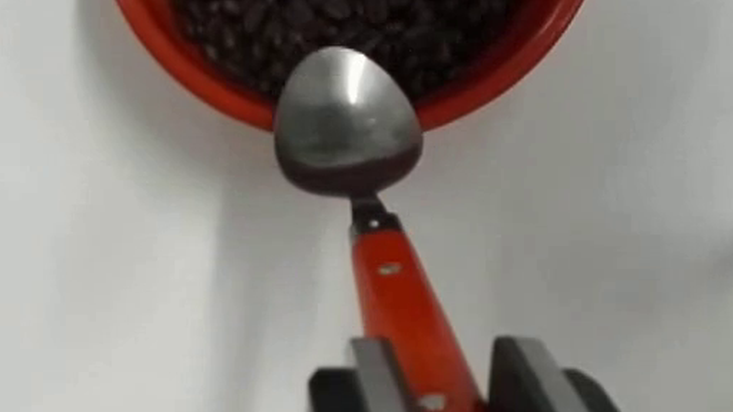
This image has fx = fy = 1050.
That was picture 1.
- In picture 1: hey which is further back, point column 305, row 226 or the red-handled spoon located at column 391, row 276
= point column 305, row 226
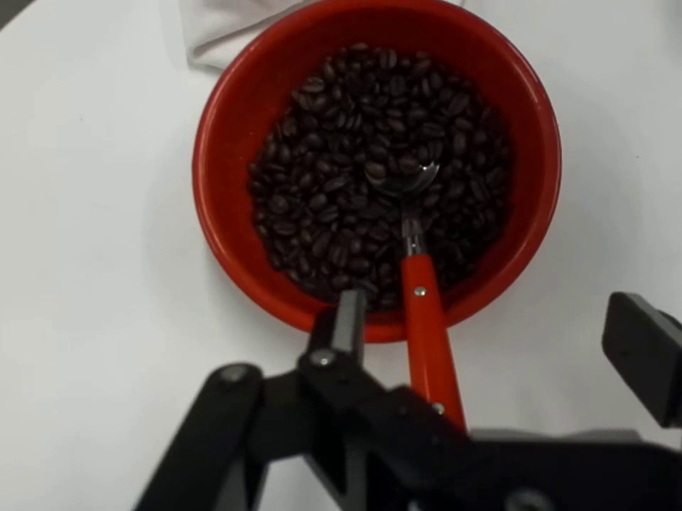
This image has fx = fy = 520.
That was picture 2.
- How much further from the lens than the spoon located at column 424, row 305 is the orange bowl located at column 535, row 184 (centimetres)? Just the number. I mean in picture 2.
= 3
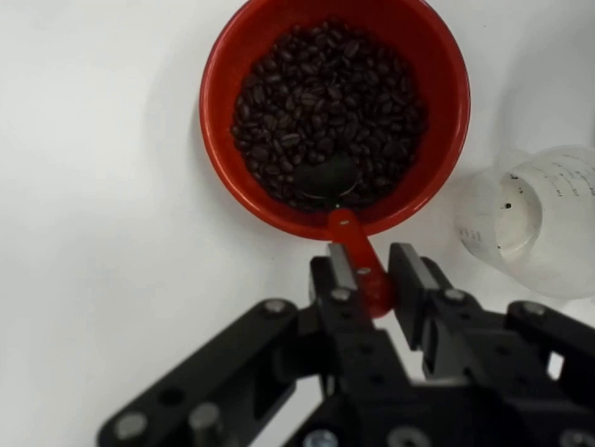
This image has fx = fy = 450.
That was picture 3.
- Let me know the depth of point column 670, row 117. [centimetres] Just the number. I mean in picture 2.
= 26
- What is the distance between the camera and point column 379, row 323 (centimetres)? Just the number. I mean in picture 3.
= 34
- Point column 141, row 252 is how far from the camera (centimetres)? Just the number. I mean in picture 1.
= 37
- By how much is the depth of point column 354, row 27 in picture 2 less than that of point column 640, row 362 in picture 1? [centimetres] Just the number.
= 14
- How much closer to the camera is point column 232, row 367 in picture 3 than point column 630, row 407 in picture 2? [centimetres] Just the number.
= 14
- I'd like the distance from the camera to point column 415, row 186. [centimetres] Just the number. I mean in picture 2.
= 24
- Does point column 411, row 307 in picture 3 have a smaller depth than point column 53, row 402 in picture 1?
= yes
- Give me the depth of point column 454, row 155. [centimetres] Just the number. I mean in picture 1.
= 39
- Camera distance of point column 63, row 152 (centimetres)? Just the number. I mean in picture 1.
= 38
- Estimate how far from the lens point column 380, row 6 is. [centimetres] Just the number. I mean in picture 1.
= 36
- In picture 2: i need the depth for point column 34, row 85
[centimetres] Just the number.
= 32
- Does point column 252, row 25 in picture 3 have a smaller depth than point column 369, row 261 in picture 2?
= no
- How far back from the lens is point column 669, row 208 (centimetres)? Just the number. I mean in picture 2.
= 25
